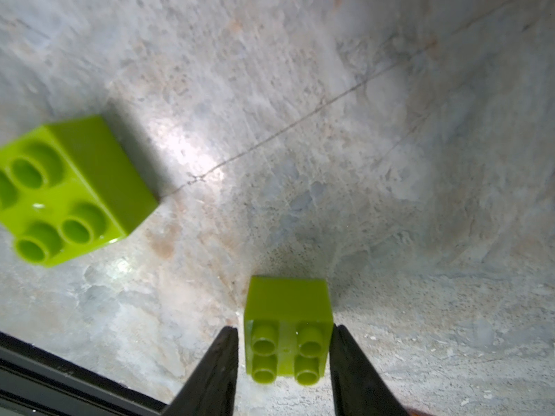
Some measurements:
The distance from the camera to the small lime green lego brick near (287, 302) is 88 millimetres.
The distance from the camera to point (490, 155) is 75 millimetres.
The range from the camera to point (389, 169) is 78 millimetres.
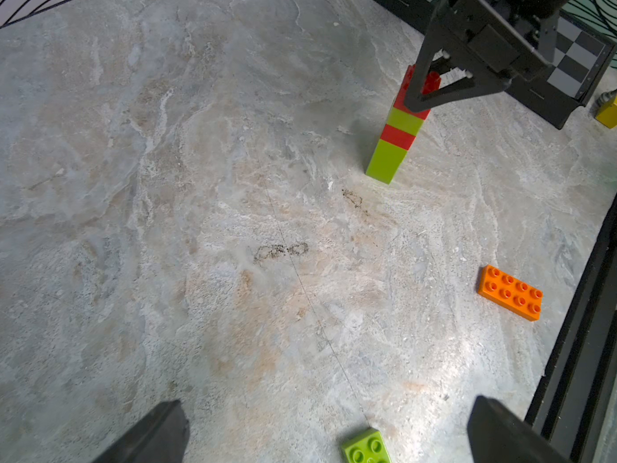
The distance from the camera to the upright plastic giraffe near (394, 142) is 300 millimetres.
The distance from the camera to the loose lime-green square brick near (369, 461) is 234 millimetres.
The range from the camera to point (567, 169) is 389 millimetres.
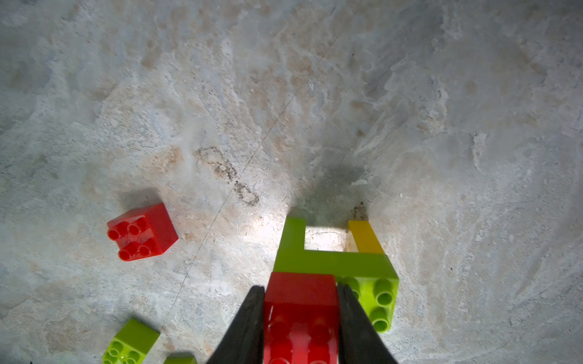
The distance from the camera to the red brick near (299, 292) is 75 millimetres.
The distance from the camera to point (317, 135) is 145 millimetres.
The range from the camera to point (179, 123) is 145 millimetres.
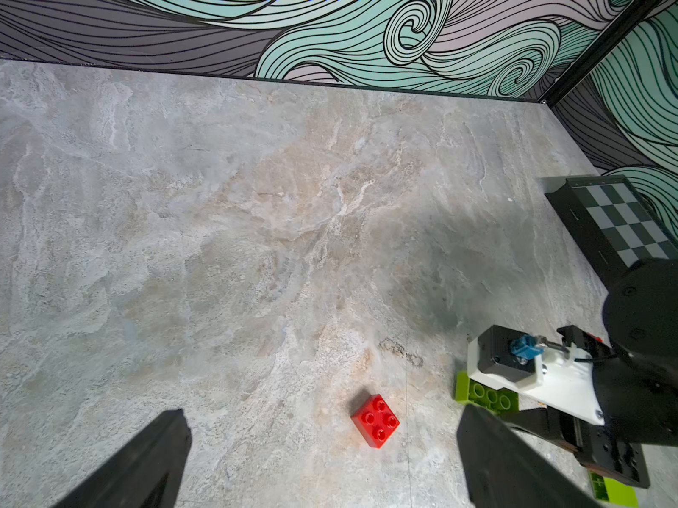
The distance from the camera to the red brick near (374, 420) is 269 millimetres.
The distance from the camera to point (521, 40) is 631 millimetres.
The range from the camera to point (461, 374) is 338 millimetres.
